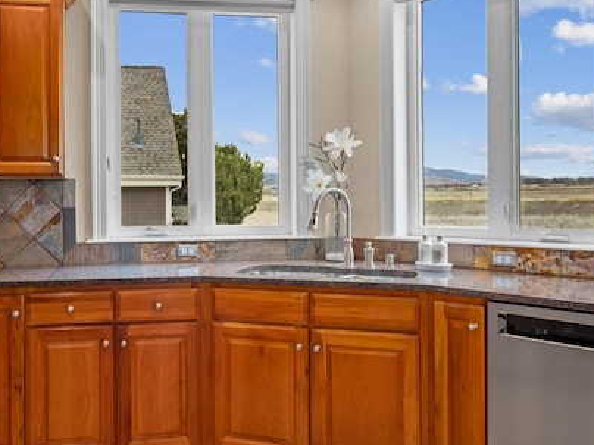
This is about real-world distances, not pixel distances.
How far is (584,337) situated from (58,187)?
246cm

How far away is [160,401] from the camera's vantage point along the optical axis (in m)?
3.07

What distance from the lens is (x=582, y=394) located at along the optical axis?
2357mm

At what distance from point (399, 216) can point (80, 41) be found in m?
1.85

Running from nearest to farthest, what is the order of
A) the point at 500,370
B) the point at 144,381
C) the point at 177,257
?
the point at 500,370
the point at 144,381
the point at 177,257

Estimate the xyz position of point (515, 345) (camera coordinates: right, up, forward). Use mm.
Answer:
(746, -425, 2533)

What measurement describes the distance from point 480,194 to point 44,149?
2.04m

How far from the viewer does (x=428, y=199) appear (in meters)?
3.74

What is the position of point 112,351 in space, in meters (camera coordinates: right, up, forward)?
(-0.79, -0.55, 3.00)

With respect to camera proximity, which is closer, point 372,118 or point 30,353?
point 30,353

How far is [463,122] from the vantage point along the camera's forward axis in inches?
141

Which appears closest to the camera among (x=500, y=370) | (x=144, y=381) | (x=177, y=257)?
(x=500, y=370)

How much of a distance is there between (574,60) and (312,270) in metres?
1.47

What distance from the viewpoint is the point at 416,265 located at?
324 centimetres

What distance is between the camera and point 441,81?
3670 millimetres

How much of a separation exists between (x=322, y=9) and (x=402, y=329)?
75.1 inches

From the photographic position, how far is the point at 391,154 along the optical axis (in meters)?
3.77

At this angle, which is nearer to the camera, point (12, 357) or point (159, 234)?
point (12, 357)

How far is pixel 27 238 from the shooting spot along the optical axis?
137 inches

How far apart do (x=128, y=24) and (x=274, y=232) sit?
133 cm

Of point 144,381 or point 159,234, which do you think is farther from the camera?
point 159,234

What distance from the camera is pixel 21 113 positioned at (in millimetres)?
3155

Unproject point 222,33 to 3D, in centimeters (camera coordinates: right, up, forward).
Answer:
(-40, 101, 384)
